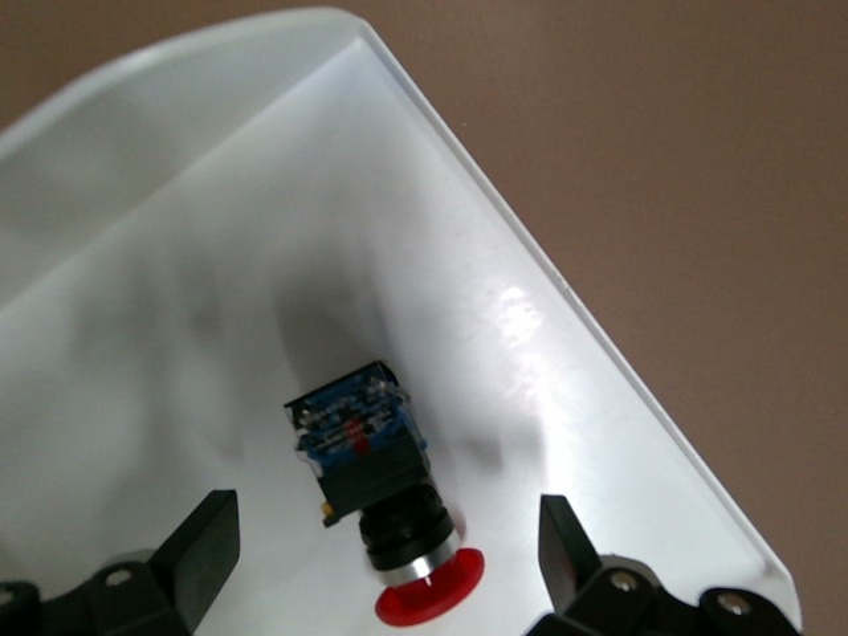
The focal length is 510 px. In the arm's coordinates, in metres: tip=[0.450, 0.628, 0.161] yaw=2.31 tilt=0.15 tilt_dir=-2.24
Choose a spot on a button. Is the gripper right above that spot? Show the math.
Button: pixel (375, 481)
Going straight down, the gripper lands at: (393, 506)
Offset right in the picture ≈ -0.005 m
Offset up in the picture ≈ 0.008 m
Picture right, in the arm's axes = (cos(yaw), sin(yaw)) = (cos(2.31), sin(2.31)) = (-0.674, 0.739)
Picture up, in the arm's axes = (-sin(yaw), cos(yaw)) = (-0.739, -0.674)
Move = offset right · picture right + offset up · picture up = -0.005 · (-0.674, 0.739) + 0.008 · (-0.739, -0.674) = (-0.003, -0.009) m
New position = tip + move = (0.450, 0.628) + (-0.003, -0.009) = (0.447, 0.619) m
Length of the move = √((-0.003)² + (-0.009)²) = 0.009 m
Lined up (within 0.02 m)? 0.009 < 0.02, so yes
